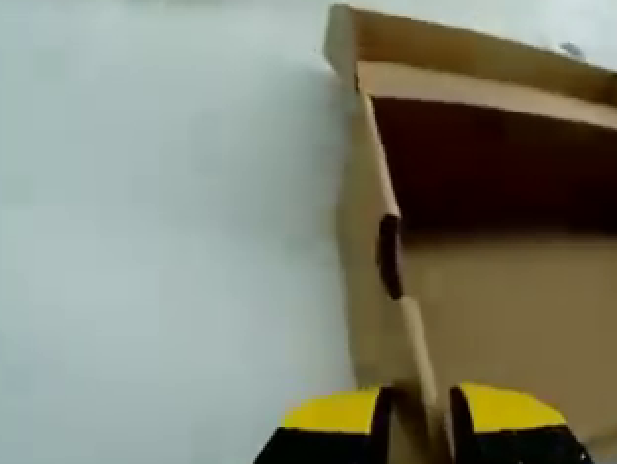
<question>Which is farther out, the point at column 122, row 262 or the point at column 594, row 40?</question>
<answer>the point at column 594, row 40</answer>
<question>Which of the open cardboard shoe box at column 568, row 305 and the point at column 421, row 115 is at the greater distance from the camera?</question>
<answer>the open cardboard shoe box at column 568, row 305</answer>
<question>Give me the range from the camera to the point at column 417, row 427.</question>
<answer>100mm</answer>
